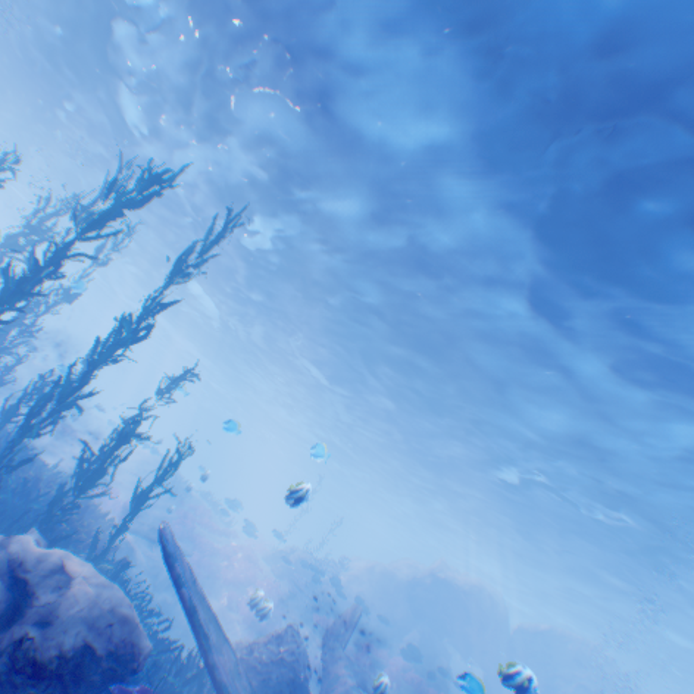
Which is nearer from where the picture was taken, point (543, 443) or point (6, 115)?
point (543, 443)

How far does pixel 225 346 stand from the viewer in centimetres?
3844

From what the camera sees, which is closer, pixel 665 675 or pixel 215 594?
pixel 215 594

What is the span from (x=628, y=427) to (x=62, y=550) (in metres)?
15.7

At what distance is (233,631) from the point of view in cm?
2036

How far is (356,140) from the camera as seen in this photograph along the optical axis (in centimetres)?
1267

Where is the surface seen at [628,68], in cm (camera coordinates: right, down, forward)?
(453, -451, 809)

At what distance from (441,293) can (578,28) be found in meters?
8.35

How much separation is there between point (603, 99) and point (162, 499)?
87.3 ft

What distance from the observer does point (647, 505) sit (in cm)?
1826

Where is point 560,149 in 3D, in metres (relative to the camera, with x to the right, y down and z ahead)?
(4.20, -3.90, 9.73)

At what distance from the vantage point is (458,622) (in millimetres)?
28064

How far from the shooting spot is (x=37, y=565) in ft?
18.4

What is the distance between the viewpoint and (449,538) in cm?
4383

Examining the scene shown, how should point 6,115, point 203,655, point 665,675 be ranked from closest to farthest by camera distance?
point 203,655, point 6,115, point 665,675

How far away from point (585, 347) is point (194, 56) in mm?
14059

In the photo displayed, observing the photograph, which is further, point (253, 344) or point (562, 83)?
point (253, 344)

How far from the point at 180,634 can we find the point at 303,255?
16284 mm

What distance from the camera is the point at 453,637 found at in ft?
92.6

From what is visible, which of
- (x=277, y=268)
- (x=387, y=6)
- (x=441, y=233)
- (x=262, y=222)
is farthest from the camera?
(x=277, y=268)

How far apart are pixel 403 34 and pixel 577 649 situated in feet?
106

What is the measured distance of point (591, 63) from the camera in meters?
8.32

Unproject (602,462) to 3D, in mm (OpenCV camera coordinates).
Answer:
(9319, 4275, 17842)
